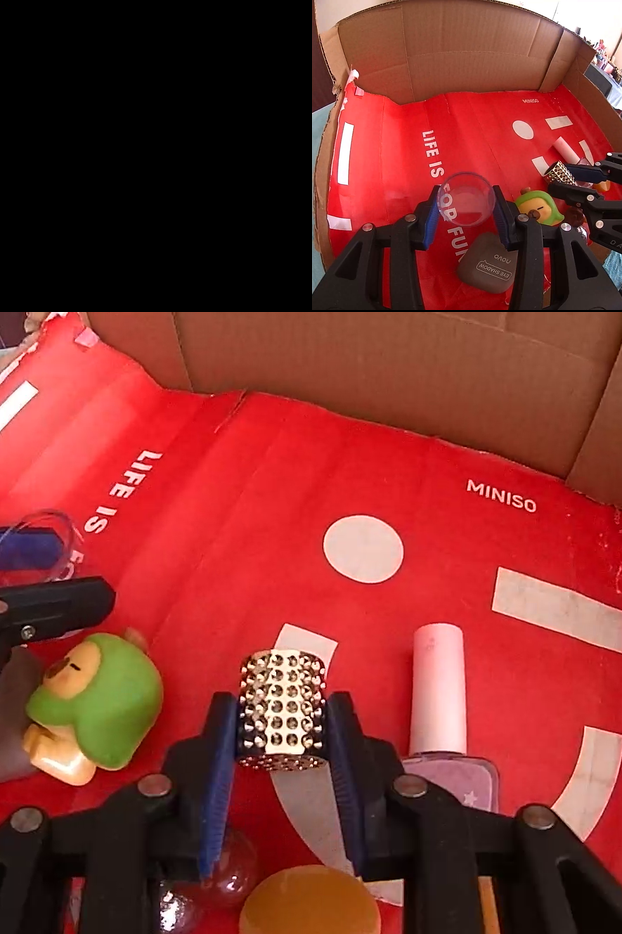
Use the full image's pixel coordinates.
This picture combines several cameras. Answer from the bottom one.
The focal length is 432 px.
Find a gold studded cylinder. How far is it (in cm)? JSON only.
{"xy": [285, 709], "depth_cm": 11.0}
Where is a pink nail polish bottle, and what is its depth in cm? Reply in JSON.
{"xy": [440, 706], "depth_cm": 11.7}
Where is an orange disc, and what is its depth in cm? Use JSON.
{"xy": [309, 927], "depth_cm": 8.8}
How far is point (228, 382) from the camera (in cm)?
21.8
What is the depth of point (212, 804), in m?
0.076
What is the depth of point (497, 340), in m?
0.138
